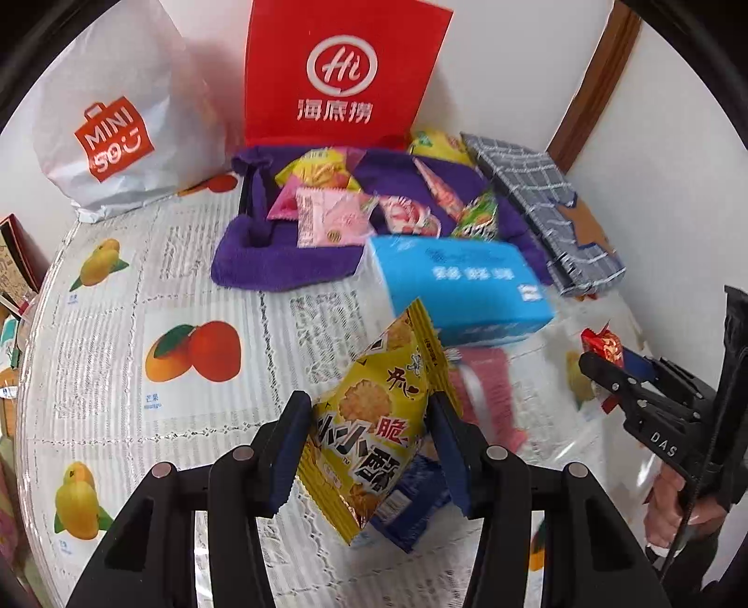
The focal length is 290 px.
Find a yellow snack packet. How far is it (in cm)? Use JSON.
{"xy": [367, 431], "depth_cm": 10.3}
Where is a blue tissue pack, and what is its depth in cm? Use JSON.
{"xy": [479, 290], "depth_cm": 20.0}
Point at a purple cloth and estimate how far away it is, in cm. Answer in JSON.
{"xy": [258, 254], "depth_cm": 20.5}
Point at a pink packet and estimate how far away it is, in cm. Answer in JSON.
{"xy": [333, 218], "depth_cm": 23.2}
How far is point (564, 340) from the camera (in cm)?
27.9
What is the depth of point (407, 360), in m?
0.11
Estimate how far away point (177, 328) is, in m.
0.20
